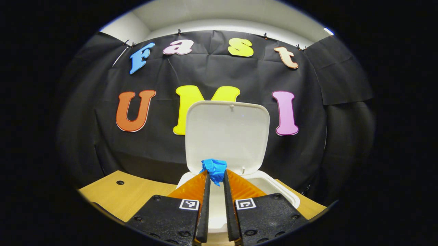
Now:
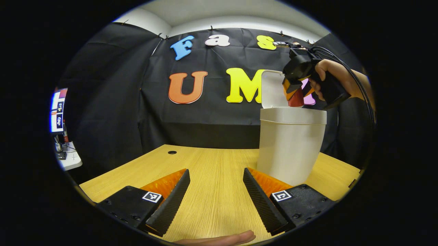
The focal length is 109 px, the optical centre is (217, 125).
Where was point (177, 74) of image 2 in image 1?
[126, 93]
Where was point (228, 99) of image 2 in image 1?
[174, 130]
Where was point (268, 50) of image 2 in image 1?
[241, 57]
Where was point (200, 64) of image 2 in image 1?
[151, 80]
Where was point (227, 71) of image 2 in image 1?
[177, 90]
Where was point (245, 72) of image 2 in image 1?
[200, 92]
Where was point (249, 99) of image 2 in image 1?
hidden
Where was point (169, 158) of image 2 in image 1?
[115, 189]
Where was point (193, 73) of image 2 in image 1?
[140, 93]
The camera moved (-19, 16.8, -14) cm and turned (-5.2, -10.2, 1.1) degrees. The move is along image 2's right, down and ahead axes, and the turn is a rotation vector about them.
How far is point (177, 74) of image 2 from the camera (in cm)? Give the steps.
Same point in image 1: (126, 93)
Lens distortion: too large to triangulate
Depth ≈ 69.7 cm
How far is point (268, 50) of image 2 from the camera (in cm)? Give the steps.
Same point in image 1: (241, 57)
Lens distortion: too large to triangulate
Depth ≈ 66.7 cm
